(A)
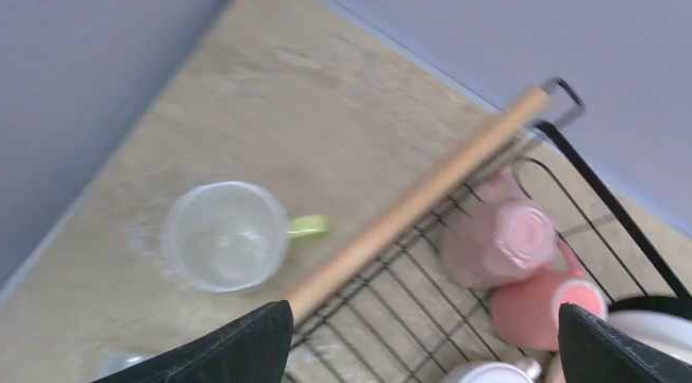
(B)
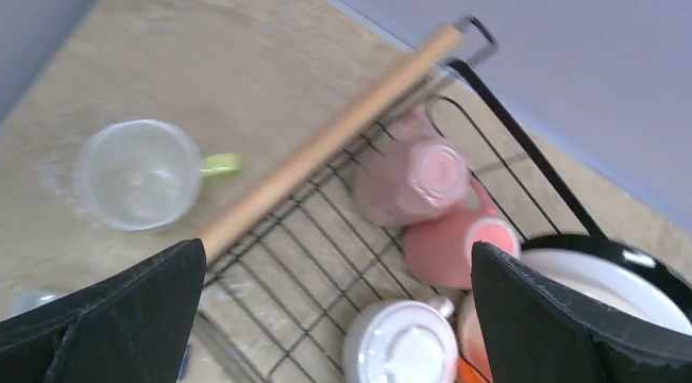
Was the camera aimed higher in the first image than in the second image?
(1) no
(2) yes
2
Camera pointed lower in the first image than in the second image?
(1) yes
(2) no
2
